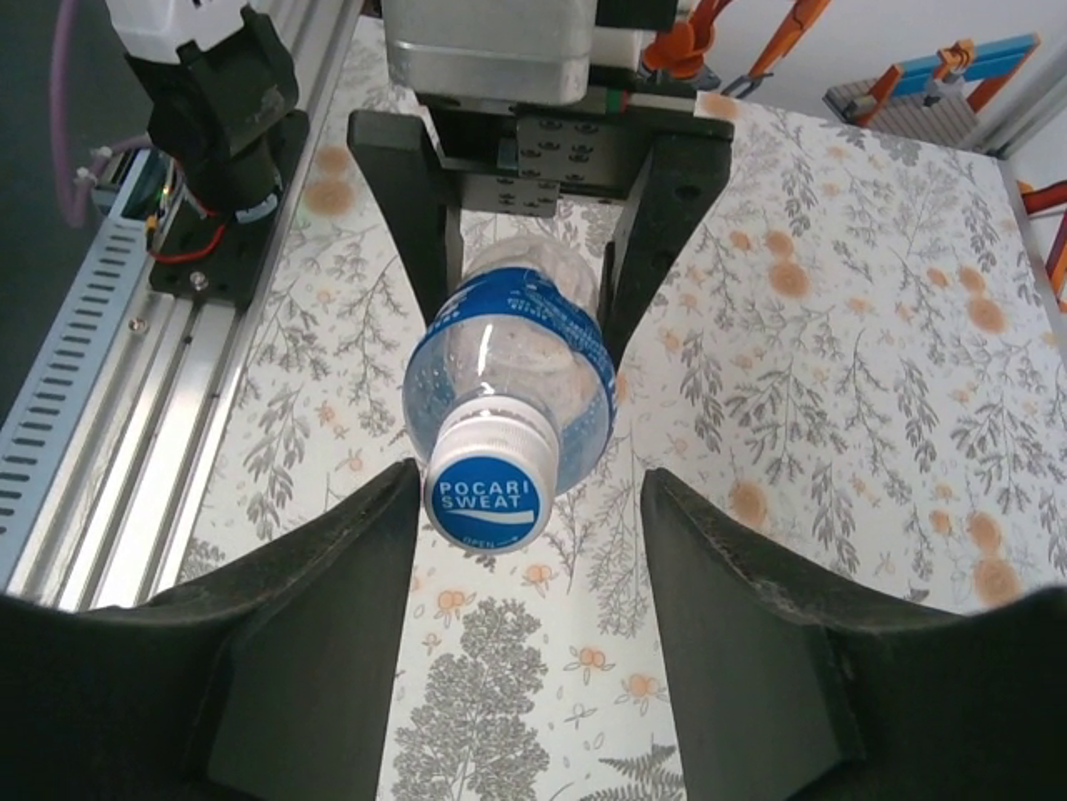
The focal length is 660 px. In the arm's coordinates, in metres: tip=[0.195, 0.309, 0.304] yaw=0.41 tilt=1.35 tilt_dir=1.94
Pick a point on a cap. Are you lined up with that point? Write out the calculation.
Cap: pixel (494, 459)
Where the gripper would land if it went straight down: (529, 482)
Offset right in the image ≈ -0.010 m
Offset up in the image ≈ 0.003 m
Image right, in the arm's axes = (cos(yaw), sin(yaw)) = (cos(0.41), sin(0.41)) = (0.917, 0.399)
Image up, in the arm's axes = (-sin(yaw), cos(yaw)) = (-0.399, 0.917)
Move = offset right × image right + offset up × image up = -0.010 × (0.917, 0.399) + 0.003 × (-0.399, 0.917) = (-0.010, -0.001) m
New position = tip + move = (0.195, 0.309) + (-0.010, -0.001) = (0.185, 0.308) m
Distance to move = √((-0.010)² + (-0.001)²) = 0.010 m
Lined up (within 0.02 m)? 0.010 < 0.02, so yes
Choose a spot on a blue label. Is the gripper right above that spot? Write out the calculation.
Blue label: pixel (487, 504)
Where the gripper would land if it went straight down: (529, 482)
Offset right in the image ≈ -0.010 m
Offset up in the image ≈ -0.005 m
Image right, in the arm's axes = (cos(yaw), sin(yaw)) = (cos(0.41), sin(0.41)) = (0.917, 0.399)
Image up, in the arm's axes = (-sin(yaw), cos(yaw)) = (-0.399, 0.917)
Move = offset right × image right + offset up × image up = -0.010 × (0.917, 0.399) + (-0.005) × (-0.399, 0.917) = (-0.007, -0.009) m
New position = tip + move = (0.195, 0.309) + (-0.007, -0.009) = (0.188, 0.300) m
Distance to move = √((-0.007)² + (-0.009)²) = 0.011 m
Lined up (within 0.02 m)? 0.011 < 0.02, so yes
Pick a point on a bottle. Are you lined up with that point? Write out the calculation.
Bottle: pixel (509, 379)
Where the gripper would land if it went straight down: (529, 482)
Offset right in the image ≈ -0.004 m
Offset up in the image ≈ 0.032 m
Image right, in the arm's axes = (cos(yaw), sin(yaw)) = (cos(0.41), sin(0.41)) = (0.917, 0.399)
Image up, in the arm's axes = (-sin(yaw), cos(yaw)) = (-0.399, 0.917)
Move = offset right × image right + offset up × image up = -0.004 × (0.917, 0.399) + 0.032 × (-0.399, 0.917) = (-0.016, 0.028) m
New position = tip + move = (0.195, 0.309) + (-0.016, 0.028) = (0.179, 0.337) m
Distance to move = √((-0.016)² + 0.028²) = 0.032 m
Lined up (within 0.02 m)? 0.032 ≥ 0.02, so no
